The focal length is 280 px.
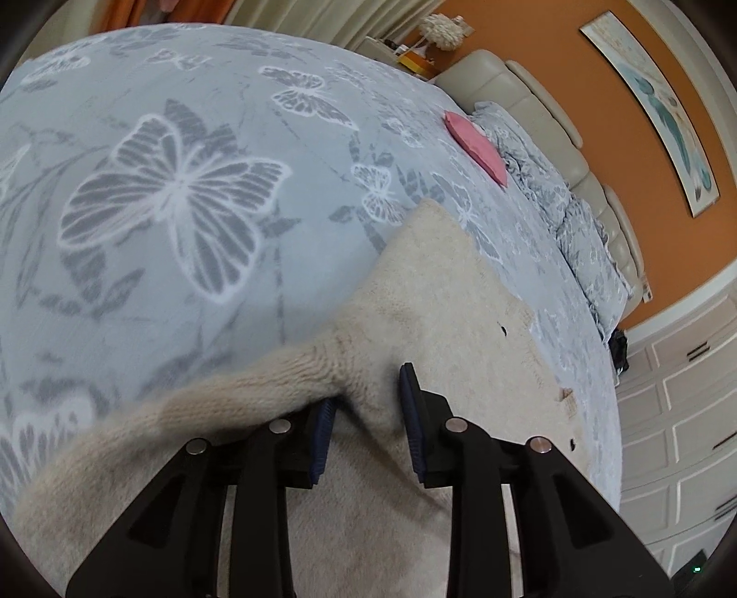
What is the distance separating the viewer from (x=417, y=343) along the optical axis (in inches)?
6.06

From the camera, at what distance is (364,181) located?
22.0 centimetres

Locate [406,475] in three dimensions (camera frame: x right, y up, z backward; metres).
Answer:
(0.018, -0.083, -0.114)

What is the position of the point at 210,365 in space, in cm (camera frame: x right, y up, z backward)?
(-6.0, -2.5, -9.5)

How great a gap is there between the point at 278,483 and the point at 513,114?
62.43 inches

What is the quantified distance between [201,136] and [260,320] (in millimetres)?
127

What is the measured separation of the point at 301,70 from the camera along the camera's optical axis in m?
0.264

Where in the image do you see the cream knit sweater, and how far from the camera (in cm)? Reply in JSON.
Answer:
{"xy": [442, 322], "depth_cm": 17.8}

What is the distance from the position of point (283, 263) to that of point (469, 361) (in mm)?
135

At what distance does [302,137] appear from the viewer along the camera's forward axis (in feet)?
0.641

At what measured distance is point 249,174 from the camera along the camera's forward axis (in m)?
0.147

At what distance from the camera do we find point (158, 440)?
64mm

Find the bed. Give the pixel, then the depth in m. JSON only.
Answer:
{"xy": [161, 115], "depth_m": 0.118}

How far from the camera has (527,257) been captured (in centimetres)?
49.6

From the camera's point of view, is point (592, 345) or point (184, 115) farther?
point (592, 345)

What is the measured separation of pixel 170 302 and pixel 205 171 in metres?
0.081

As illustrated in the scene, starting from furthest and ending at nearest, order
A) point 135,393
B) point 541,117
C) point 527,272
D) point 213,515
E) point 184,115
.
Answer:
point 541,117, point 527,272, point 184,115, point 135,393, point 213,515

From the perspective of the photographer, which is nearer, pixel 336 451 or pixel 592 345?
pixel 336 451

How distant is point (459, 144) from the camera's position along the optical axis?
0.582m

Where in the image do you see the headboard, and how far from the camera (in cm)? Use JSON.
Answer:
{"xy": [544, 106], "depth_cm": 101.9}
